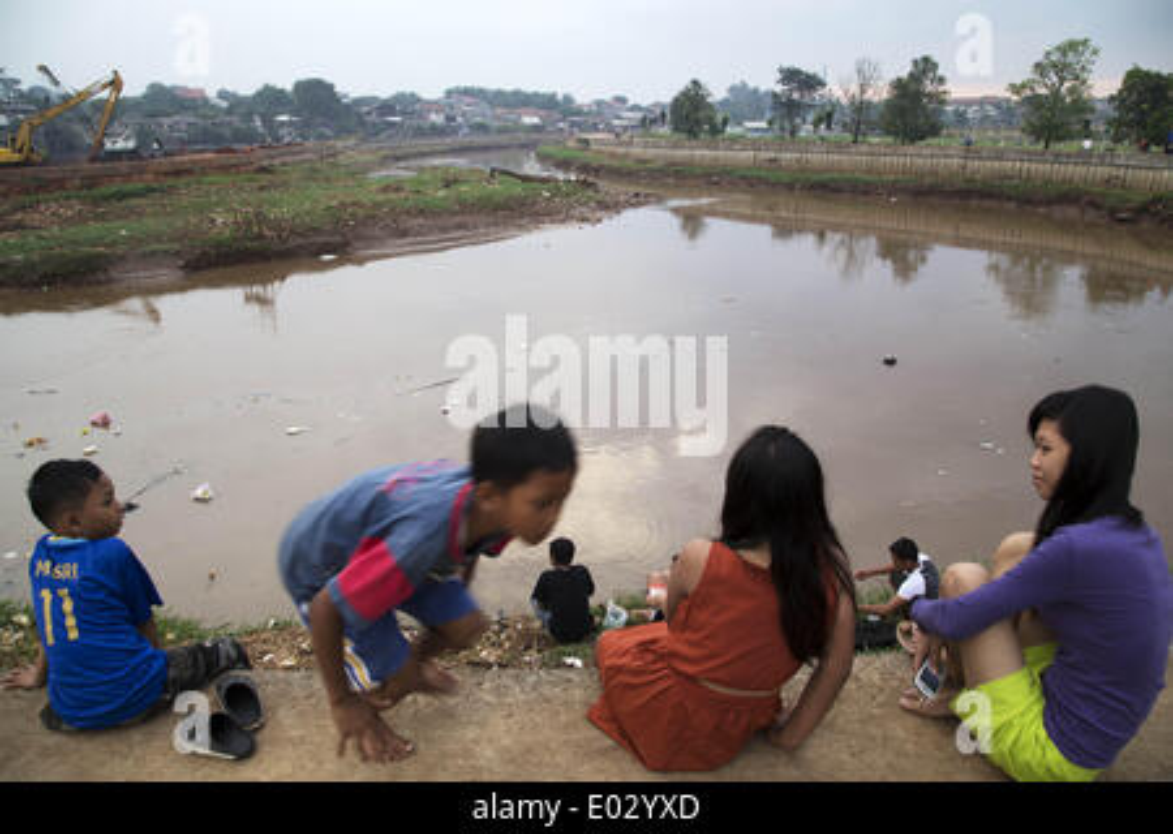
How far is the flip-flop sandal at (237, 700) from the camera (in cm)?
227.9
